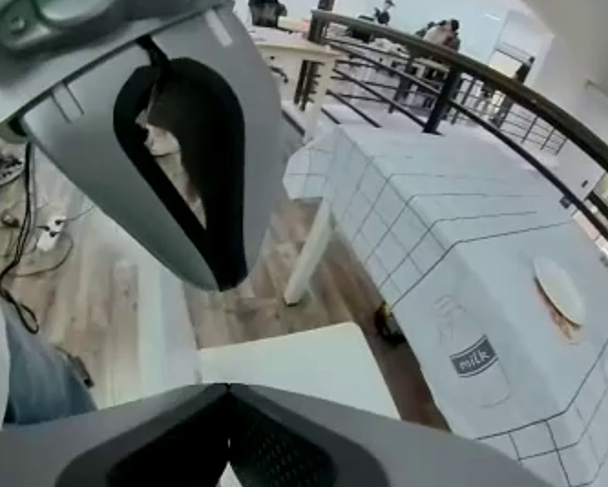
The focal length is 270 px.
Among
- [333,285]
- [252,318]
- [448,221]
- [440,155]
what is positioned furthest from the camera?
[333,285]

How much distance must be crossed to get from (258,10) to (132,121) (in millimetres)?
4358

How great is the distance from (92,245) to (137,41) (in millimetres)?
1307

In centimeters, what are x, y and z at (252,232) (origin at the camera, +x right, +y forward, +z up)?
(-2.3, 12.2, 0.5)

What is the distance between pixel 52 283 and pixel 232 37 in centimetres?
126.7

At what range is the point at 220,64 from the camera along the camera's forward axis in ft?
0.34

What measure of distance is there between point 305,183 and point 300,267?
1.173 ft

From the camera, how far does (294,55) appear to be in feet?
5.35

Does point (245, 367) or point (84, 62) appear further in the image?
point (245, 367)

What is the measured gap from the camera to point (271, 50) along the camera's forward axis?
5.046 ft

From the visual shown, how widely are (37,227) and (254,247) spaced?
1532 mm

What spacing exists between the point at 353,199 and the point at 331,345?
345 mm

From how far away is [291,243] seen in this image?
1.37 meters

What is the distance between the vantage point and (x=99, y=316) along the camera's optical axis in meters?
0.84

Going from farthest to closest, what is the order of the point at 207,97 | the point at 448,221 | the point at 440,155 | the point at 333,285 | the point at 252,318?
the point at 333,285 > the point at 252,318 > the point at 440,155 > the point at 448,221 > the point at 207,97

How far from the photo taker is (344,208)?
0.69 metres

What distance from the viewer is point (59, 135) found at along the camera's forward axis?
0.08 metres

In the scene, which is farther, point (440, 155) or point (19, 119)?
point (440, 155)

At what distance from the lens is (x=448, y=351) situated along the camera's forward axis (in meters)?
0.47

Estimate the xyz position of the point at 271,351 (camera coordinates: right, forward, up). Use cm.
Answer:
(-6.6, 58.9, -23.9)

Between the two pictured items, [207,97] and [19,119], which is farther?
[207,97]

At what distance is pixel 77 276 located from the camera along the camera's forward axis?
0.90m

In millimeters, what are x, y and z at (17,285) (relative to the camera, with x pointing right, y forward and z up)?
(-1175, 752, -184)
